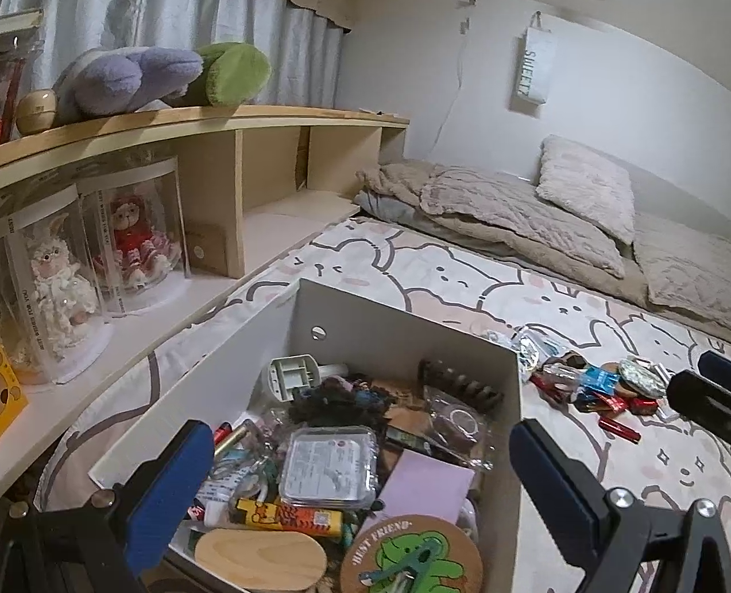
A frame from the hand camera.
Prompt: At what distance from the camera does the point at (x=456, y=112) appear?
a) 716 mm
b) 1226 mm
Response: b

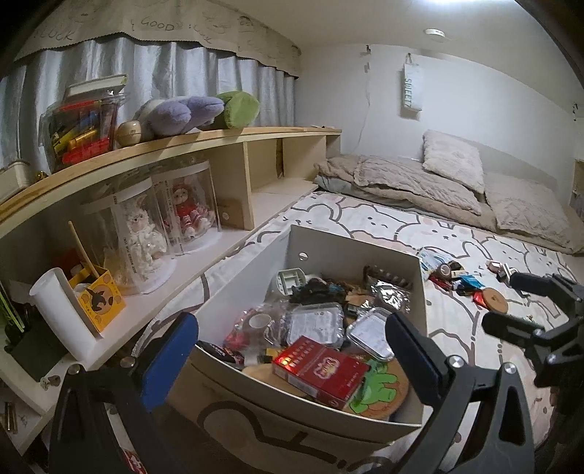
Prompt: At what distance from the camera does the point at (x=266, y=186) appear?
a) 1064 mm
b) 2083 mm
Response: a

